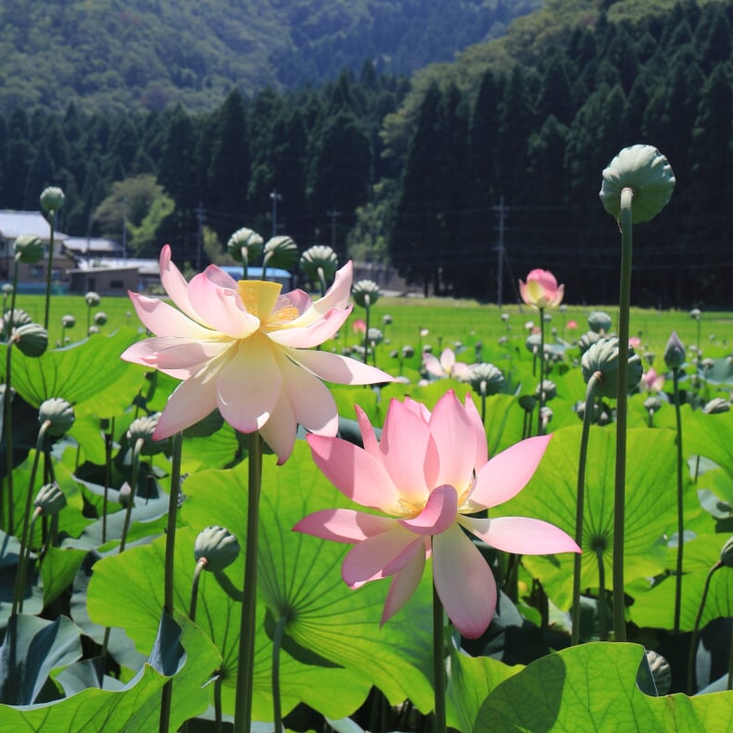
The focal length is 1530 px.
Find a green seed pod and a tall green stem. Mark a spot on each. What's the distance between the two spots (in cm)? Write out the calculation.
Green seed pod: pixel (639, 181), depth ≈ 156.5 cm
Tall green stem: pixel (621, 429), depth ≈ 155.5 cm
Offset across the image ≈ 25.3 cm
Depth offset = 156.5 - 155.5 = 1.0 cm
Straight-line distance = √(offset across the image² + depth offset²) = √(25.3² + 1.0²) = 25.3 cm
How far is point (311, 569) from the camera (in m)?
1.89
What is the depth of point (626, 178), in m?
1.57
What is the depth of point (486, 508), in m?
1.45
